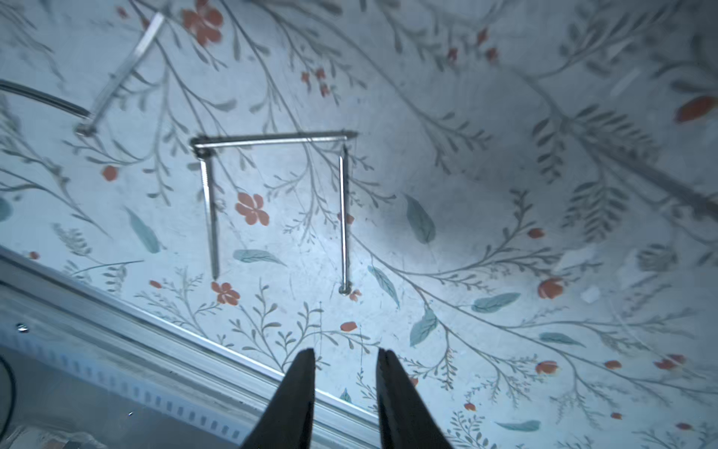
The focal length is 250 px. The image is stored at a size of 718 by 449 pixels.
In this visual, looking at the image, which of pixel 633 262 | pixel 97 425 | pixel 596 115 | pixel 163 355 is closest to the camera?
pixel 596 115

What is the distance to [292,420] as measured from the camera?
0.206 feet

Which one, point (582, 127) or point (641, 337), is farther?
point (641, 337)

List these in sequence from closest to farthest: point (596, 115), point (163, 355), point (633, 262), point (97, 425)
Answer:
1. point (596, 115)
2. point (633, 262)
3. point (163, 355)
4. point (97, 425)

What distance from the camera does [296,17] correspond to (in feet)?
0.30

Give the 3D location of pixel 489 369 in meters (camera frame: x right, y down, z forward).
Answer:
(0.088, 0.088, 0.157)

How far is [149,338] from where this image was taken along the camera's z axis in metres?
0.20

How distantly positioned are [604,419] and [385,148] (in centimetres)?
21.6

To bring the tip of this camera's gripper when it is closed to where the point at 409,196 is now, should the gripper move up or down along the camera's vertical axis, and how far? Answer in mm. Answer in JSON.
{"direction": "up", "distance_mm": 61}

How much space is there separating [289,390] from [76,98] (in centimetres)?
15.6

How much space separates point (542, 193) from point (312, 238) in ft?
0.35

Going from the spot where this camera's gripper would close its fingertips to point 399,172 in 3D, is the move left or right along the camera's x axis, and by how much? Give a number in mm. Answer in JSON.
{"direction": "right", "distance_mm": 22}

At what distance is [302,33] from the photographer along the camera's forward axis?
0.310ft

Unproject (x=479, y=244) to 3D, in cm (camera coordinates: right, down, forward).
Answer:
(6.3, 1.1, 12.1)

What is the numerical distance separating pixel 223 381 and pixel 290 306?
0.11 m

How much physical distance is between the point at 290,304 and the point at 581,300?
15.8 centimetres

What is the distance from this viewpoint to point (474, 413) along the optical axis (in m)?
0.18

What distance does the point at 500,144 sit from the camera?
0.10m

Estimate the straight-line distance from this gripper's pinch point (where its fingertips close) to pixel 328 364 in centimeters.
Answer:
9.5

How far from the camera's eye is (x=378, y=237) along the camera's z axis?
0.419 feet

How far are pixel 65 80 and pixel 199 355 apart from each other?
178 millimetres

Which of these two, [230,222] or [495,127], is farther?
[230,222]

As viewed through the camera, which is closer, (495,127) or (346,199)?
(495,127)

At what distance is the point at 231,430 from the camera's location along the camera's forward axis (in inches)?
9.35

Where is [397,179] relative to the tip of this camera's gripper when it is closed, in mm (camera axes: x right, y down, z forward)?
(22, -68, 18)

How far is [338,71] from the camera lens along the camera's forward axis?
0.10m

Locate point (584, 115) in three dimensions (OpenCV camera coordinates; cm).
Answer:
(8.8, -3.6, 9.3)
